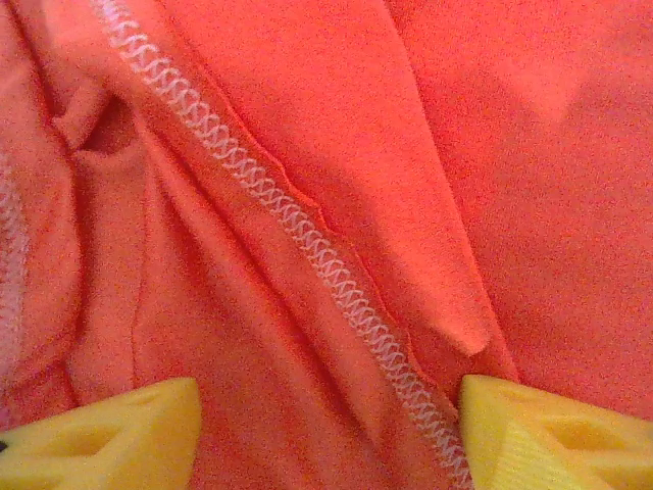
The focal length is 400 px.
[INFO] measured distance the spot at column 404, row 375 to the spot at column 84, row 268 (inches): 3.3
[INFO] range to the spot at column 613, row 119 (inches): 3.2
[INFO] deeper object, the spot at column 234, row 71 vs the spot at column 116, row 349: spot at column 116, row 349
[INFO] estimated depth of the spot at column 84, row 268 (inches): 4.1
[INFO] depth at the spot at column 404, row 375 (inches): 3.5
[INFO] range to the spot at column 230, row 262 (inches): 3.5
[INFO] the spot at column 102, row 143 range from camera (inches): 4.0
